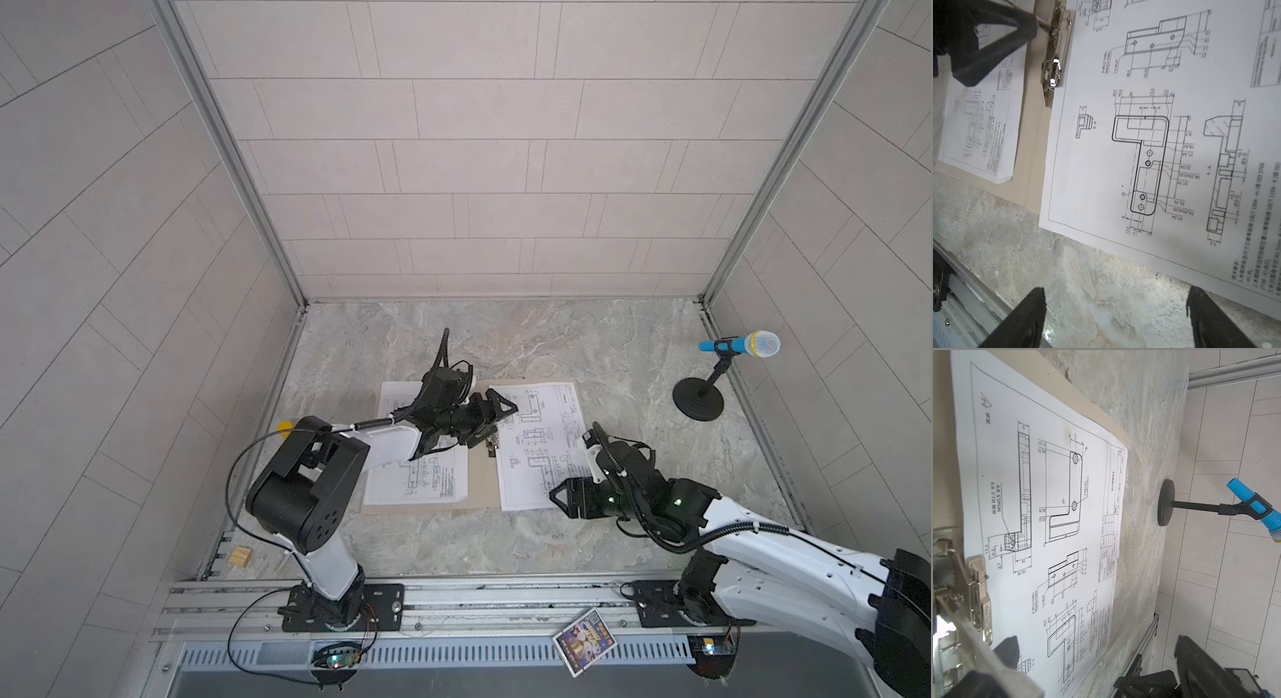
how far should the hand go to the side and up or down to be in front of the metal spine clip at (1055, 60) 62 mm left; 103 mm up
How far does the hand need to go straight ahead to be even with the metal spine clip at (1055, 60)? 176 mm
